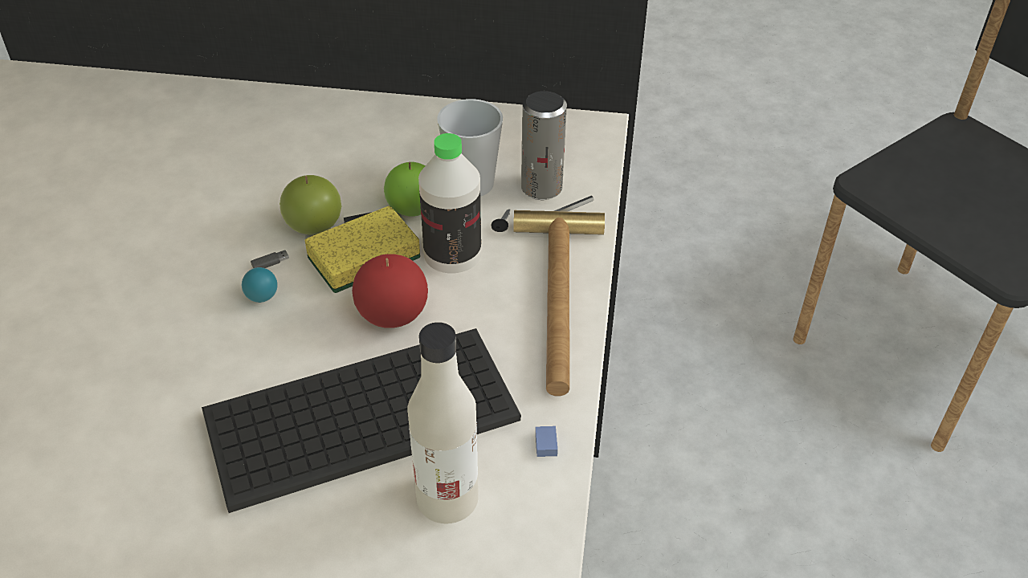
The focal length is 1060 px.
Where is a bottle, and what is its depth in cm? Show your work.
Position in the image: (442, 431)
Edge pixels: (409, 423), (476, 421)
Span in pixels = √((476 − 409)² + (423 − 421)²) = 67 px
Physical span ≈ 5.8 cm
Depth = focal length × physical span / span in pixels = 1060 × 5.8 / 67 = 91.8 cm
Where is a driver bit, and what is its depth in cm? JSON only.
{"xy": [577, 204], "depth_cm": 133.1}
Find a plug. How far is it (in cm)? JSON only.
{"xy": [270, 259], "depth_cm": 125.1}
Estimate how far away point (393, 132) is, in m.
1.445
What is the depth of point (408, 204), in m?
1.283
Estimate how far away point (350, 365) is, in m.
1.128
